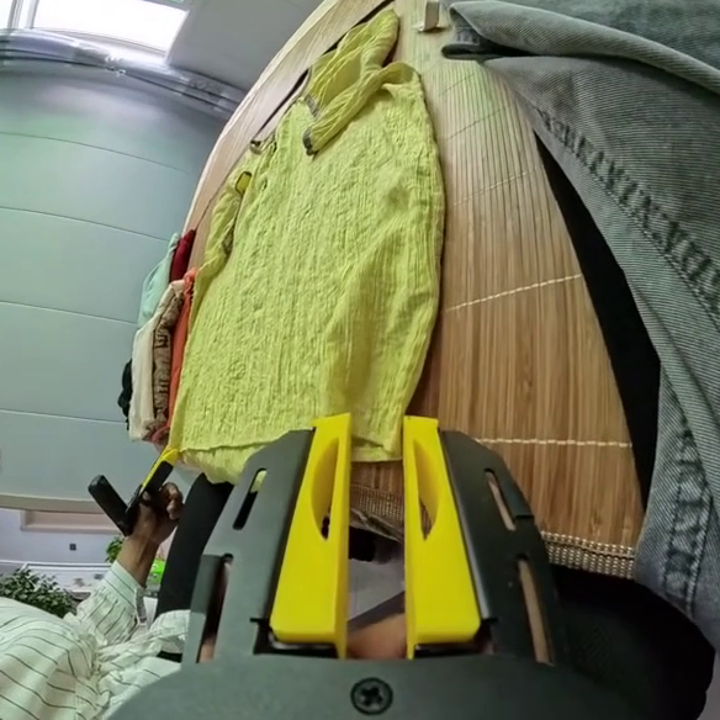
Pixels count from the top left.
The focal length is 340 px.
3D dist point (260, 551) to point (551, 270) (inches)	6.1
farther from viewpoint point (656, 413) vs point (511, 414)	point (511, 414)
point (533, 361) depth (from camera) (inches)	5.3
line length point (269, 641) to point (533, 361) (inches)	5.4
point (551, 270) depth estimate (inches)	5.5
point (575, 310) distance from viewpoint (inches)	5.0
estimated 3D distance, point (575, 310) to point (656, 413) (inches)	2.1
